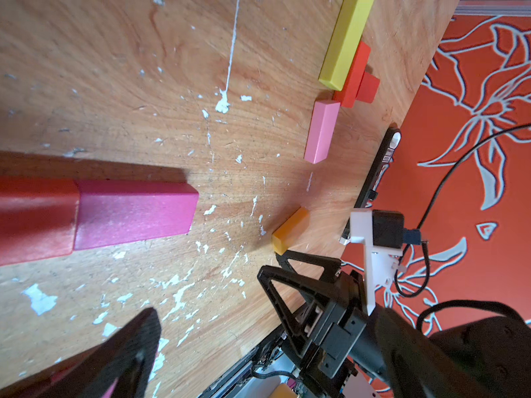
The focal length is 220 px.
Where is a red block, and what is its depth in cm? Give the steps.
Pixel: (9, 217)
Endpoints: (11, 177), (11, 263)
Size in the image = 263 - 177 = 86 px
Actual size ~ 3.1 cm
Distance = focal length * actual size / size in the image = 220 * 3.1 / 86 = 7.9 cm
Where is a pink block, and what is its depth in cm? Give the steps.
Pixel: (127, 210)
Endpoints: (136, 240), (137, 181)
Size in the image = sqrt((137 - 136)**2 + (240 - 181)**2) = 59 px
Actual size ~ 3.0 cm
Distance = focal length * actual size / size in the image = 220 * 3.0 / 59 = 11.2 cm
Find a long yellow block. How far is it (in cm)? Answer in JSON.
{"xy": [335, 73], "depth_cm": 20.6}
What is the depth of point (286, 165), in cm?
23.4
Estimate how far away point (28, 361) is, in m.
0.120
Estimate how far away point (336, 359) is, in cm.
20.7
